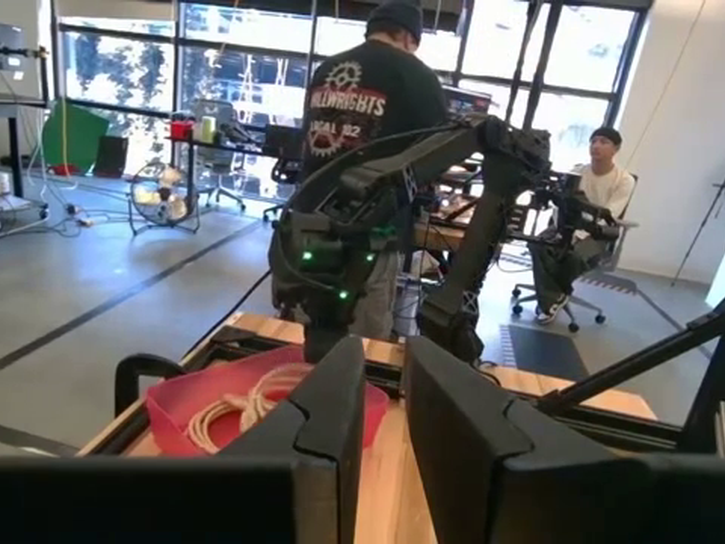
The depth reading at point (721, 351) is 0.66 m.
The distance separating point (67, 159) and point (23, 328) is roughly 2.55 m.
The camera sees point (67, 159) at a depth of 4.40 m.
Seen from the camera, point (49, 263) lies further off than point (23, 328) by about 0.84 m.
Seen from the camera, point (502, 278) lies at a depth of 4.28 m.
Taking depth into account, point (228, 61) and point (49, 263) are 2.51 m apart.
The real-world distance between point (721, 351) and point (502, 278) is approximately 3.69 m.
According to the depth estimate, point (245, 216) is 5.17 m from the camera.
